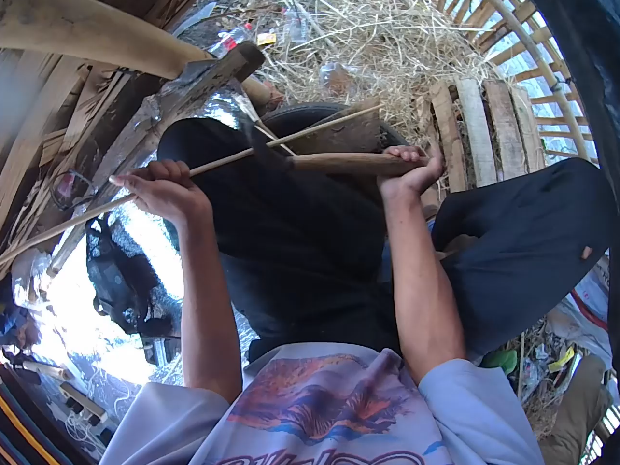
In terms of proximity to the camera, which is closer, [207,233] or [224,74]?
[207,233]

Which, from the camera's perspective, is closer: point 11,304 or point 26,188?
point 26,188

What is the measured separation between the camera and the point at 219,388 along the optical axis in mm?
309

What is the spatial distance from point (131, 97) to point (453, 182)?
2.798 feet

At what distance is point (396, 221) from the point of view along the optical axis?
0.413 meters

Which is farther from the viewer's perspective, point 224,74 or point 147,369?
point 147,369

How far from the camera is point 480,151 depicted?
689 millimetres

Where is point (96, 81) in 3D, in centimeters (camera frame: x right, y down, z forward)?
(-36.3, -27.7, 37.3)

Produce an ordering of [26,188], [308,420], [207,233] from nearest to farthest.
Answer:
[308,420]
[207,233]
[26,188]

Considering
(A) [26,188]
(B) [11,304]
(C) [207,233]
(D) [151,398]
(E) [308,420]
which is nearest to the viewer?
(E) [308,420]

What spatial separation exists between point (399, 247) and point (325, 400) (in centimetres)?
22.3

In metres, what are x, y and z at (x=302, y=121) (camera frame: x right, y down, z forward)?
(-0.012, -0.260, 0.662)

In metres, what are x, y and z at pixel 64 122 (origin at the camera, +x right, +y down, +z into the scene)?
(-0.457, -0.220, 0.392)

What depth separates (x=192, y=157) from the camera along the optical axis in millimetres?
376

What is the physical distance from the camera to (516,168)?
2.263ft

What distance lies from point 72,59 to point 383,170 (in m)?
0.538

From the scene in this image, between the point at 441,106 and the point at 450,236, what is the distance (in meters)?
0.442

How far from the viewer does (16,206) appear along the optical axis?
0.421m

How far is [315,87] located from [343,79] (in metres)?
0.099

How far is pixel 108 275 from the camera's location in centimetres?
56.2

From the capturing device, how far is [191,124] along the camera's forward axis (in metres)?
0.390

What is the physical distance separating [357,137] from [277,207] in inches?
11.84

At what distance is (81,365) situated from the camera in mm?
692
